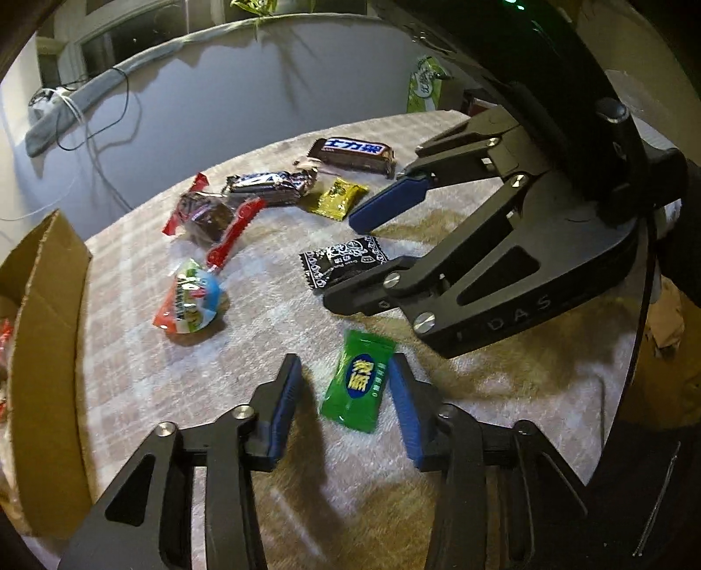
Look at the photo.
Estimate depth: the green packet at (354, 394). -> 4.4in.
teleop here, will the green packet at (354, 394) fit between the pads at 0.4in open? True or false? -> False.
